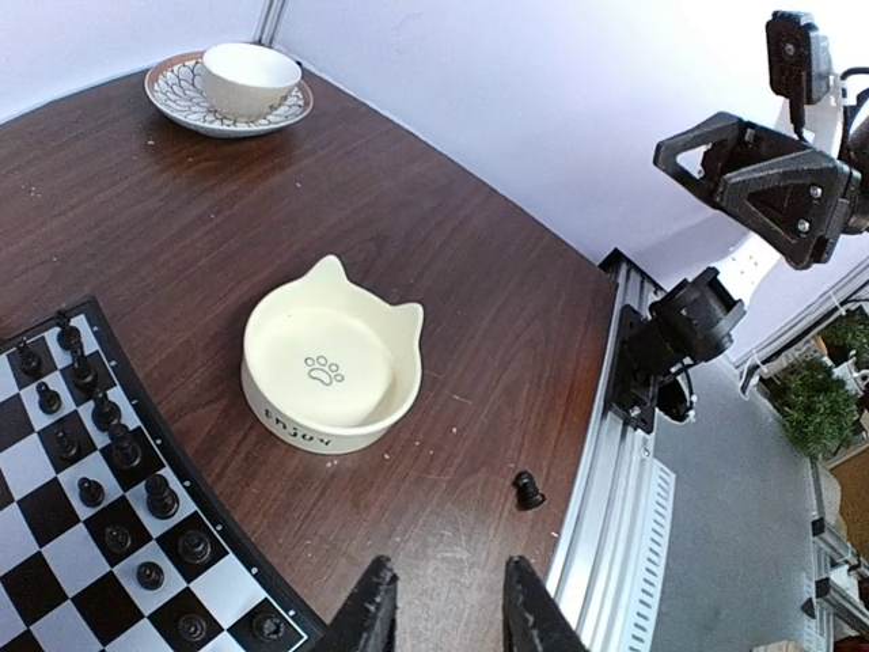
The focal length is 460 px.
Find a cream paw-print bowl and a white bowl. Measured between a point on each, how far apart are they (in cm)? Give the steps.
Cream paw-print bowl: at (333, 360), depth ≈ 33.3 cm
White bowl: at (246, 87), depth ≈ 38.6 cm
Gap across the image ≈ 29.7 cm
Depth gap = 38.6 - 33.3 = 5.3 cm
Total distance = √(gap across the image² + depth gap²) = √(29.7² + 5.3²) = 30.2 cm
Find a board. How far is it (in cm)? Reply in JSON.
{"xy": [110, 614], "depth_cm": 16.4}
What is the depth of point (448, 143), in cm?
67.9
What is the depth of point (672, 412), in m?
0.509
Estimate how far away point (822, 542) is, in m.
0.533
